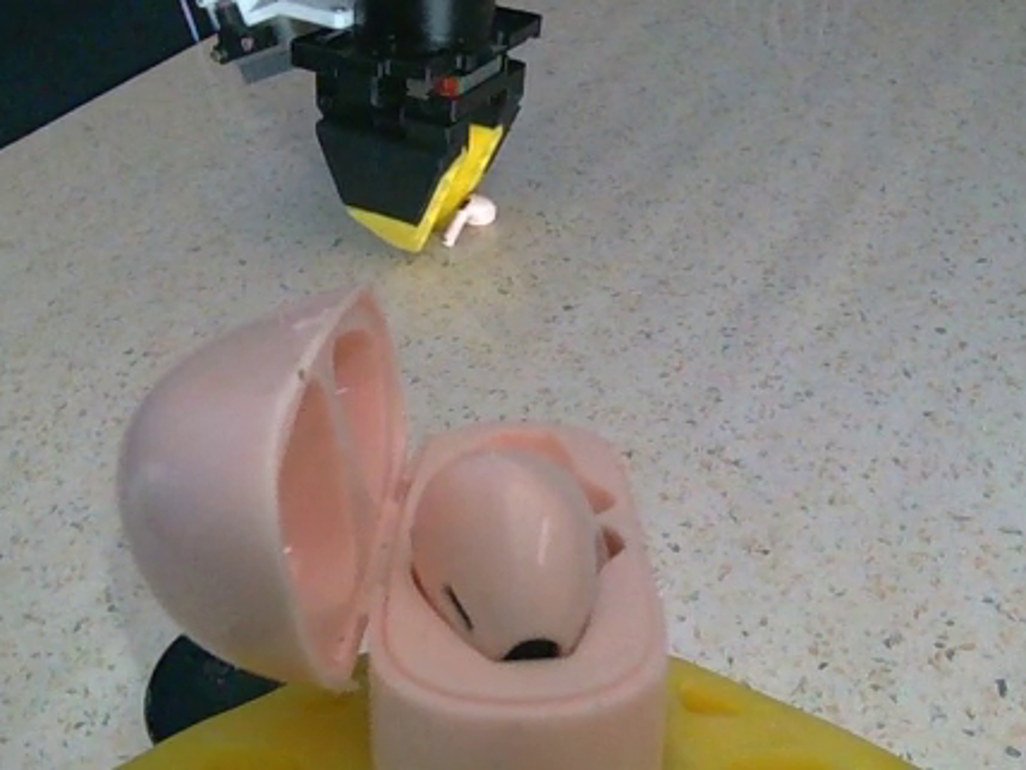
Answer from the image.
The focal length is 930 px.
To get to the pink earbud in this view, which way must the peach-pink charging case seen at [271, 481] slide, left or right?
right
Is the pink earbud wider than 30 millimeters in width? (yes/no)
no
